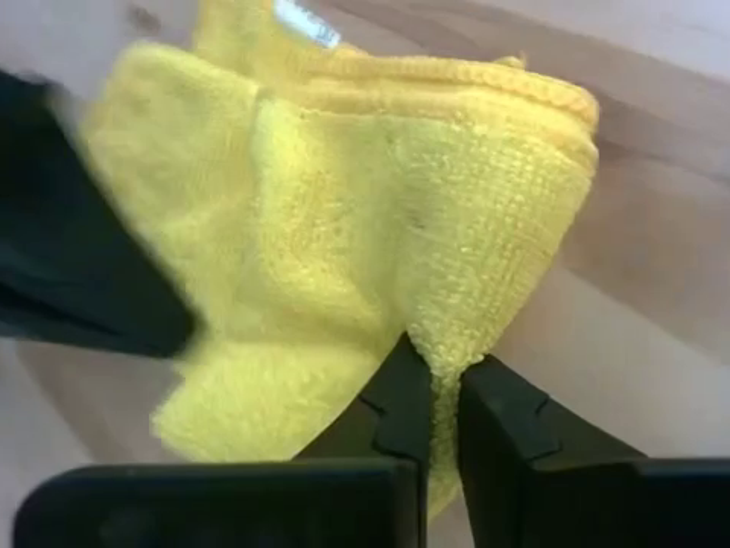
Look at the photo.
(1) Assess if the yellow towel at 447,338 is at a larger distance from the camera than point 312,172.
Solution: No.
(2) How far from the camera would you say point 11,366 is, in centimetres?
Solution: Approx. 18.8 cm.
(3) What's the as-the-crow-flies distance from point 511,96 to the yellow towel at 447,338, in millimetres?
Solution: Approx. 45 mm.
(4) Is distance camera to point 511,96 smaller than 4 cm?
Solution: No.
